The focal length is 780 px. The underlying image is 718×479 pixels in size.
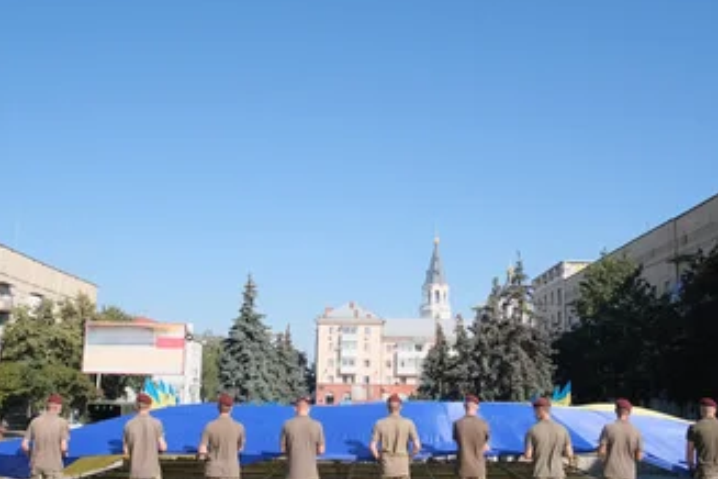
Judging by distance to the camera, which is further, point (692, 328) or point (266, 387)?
point (266, 387)

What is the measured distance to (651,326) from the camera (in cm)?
4766

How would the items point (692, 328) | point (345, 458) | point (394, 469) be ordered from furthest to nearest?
point (692, 328) > point (345, 458) > point (394, 469)

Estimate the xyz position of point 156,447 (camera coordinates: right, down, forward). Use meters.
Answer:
(-2.39, 2.46, 9.16)

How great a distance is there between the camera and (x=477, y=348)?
4109 centimetres

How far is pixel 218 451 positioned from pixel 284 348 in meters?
68.8

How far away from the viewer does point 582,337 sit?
181ft

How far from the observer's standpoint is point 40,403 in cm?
5053

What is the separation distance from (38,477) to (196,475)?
20.3 ft

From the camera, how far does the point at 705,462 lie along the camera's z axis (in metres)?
9.31

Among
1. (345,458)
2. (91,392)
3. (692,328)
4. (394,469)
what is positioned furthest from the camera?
(91,392)

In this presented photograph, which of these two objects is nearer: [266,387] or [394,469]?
[394,469]

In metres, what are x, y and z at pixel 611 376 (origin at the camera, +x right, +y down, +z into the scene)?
(16.74, 9.11, 51.07)

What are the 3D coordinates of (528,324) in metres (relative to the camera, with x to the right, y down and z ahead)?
(9.10, 4.57, 41.66)

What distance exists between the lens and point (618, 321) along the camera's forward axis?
169 ft

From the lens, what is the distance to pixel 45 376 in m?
48.6

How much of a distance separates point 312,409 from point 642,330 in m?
41.7

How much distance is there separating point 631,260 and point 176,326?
41101 millimetres

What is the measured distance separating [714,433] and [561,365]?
49657 mm

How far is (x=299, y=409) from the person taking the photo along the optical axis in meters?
9.39

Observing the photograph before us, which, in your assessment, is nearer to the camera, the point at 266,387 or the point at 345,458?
the point at 345,458

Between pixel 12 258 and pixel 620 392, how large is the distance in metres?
49.3

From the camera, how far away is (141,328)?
4732 cm
